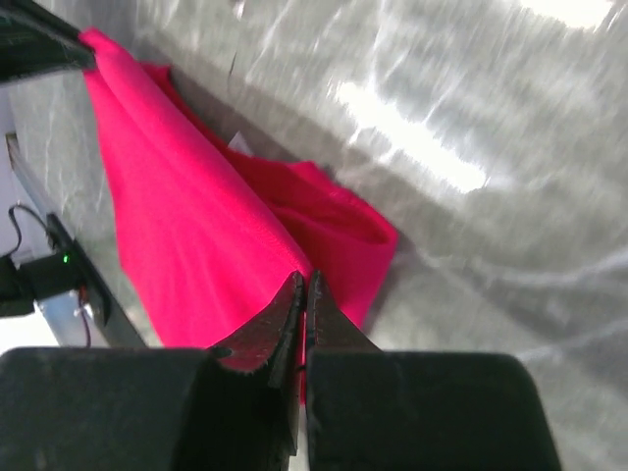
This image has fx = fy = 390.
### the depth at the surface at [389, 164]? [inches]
6.6

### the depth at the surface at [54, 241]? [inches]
23.3

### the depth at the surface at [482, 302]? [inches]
6.2

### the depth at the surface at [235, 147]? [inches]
9.3

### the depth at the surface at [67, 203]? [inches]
21.1

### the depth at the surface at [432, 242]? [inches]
6.4

